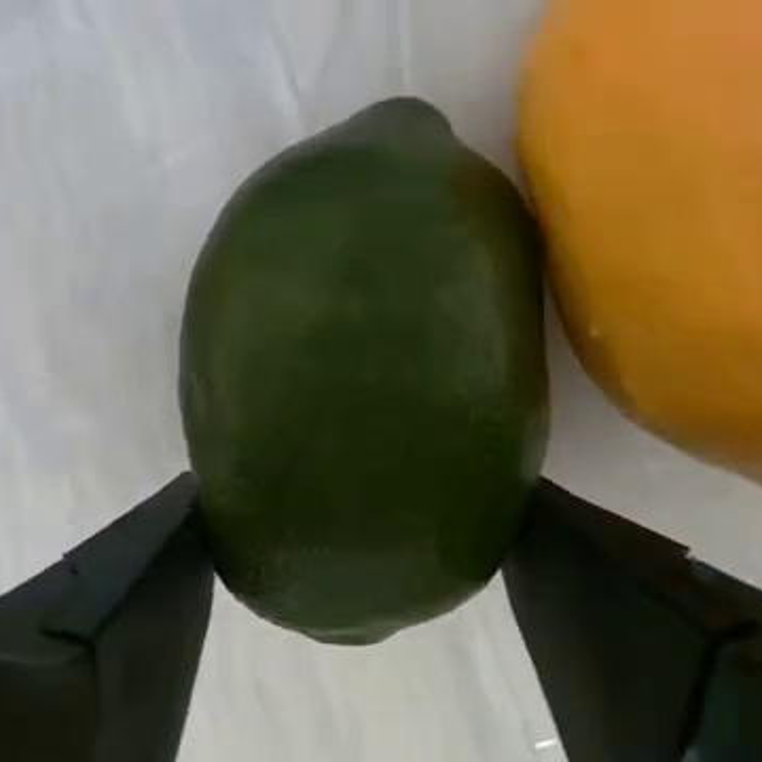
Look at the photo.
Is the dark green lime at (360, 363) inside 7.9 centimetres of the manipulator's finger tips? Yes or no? Yes.
